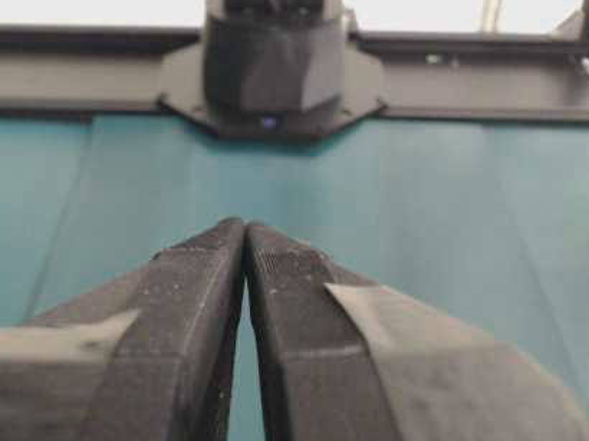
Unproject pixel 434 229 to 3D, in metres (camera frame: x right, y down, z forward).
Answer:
(0.091, 0.006, 0.595)

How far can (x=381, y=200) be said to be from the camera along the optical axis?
62.4 centimetres

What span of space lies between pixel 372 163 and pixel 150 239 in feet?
0.593

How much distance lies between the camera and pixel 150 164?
656 mm

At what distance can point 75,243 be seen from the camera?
572 mm

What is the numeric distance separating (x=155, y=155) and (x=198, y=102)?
67 millimetres

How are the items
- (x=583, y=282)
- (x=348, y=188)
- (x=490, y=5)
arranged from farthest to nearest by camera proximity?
(x=490, y=5) > (x=348, y=188) > (x=583, y=282)

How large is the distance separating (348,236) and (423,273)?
0.058m

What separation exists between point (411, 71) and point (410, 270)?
0.295m

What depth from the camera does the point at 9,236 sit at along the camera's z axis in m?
0.577

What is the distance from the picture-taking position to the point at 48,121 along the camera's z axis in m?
0.712

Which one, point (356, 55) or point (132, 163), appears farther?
point (356, 55)

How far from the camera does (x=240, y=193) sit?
62.6cm

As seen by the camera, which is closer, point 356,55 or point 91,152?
point 91,152

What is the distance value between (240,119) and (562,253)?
0.837ft

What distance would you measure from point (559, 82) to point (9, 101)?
460 millimetres

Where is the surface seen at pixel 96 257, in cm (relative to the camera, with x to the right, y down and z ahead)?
(-12.1, 2.3, 56.0)

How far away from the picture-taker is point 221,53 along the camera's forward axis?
0.683 m

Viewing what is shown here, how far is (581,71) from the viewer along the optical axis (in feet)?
2.659

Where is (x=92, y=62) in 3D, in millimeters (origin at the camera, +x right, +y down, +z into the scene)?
(-176, -138, 790)

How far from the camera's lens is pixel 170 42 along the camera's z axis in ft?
2.660

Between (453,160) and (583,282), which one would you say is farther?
(453,160)

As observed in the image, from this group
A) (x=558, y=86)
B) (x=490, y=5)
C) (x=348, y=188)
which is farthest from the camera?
(x=490, y=5)
